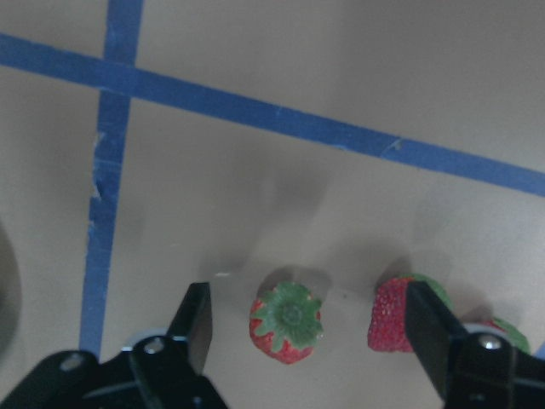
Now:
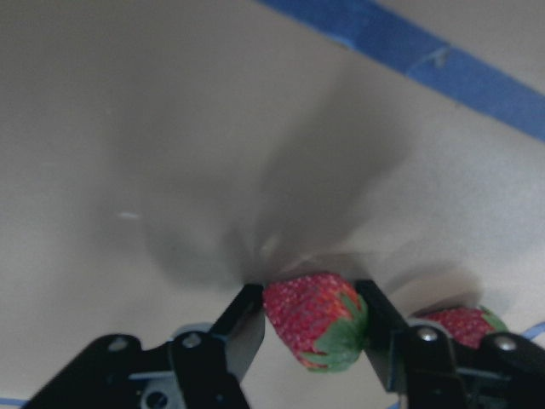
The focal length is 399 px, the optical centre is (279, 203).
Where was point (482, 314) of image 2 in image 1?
[495, 322]
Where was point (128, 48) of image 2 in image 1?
[224, 170]
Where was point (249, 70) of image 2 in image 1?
[290, 170]
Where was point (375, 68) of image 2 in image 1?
[362, 157]
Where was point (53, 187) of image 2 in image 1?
[177, 261]
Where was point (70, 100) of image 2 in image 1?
[191, 203]
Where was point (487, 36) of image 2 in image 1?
[421, 128]
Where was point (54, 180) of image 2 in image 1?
[178, 256]
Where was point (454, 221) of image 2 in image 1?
[445, 246]
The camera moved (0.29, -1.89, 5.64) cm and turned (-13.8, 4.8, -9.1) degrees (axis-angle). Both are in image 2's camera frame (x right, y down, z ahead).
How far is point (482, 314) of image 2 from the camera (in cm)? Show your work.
Same point in image 1: (495, 322)
Lens distortion: small
Without the rotation = (495, 322) rotated by (13.8, -4.8, 9.1) degrees = (432, 247)
Shift in y = 247 - 314 = -67 px
Pixels from centre = 247 - 203 = 44 px
Depth = (focal length * move down - pixels from centre * move ahead) / shift = (399 * (-1.89) - 44 * 5.64) / (-67) = (-754.11 - 248.16) / (-67) = -1002.27 / (-67) = 15.0 cm
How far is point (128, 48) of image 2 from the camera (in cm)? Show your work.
Same point in image 1: (224, 170)
Lens distortion: small
Without the rotation = (224, 170) rotated by (13.8, -4.8, 9.1) degrees = (200, 56)
Shift in x = 200 - 128 = 72 px
Pixels from centre = 200 - 279 = -79 px
Depth = (focal length * move right - pixels from centre * move ahead) / shift = (399 * 0.29 - (-79) * 5.64) / 72 = (115.71 - (-445.56)) / 72 = 561.27 / 72 = 7.8 cm
